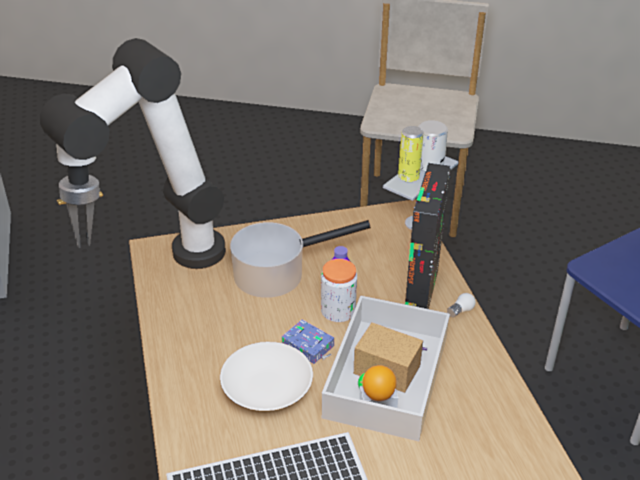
How far is point <533, 115> from me, looking through this camera? About 4.18m
Hey, which is nearer the camera, the can @ <433, 143> or the box @ <427, 236>? The box
How much distance separates the camera from the bowl @ <266, 376>? About 1.83m
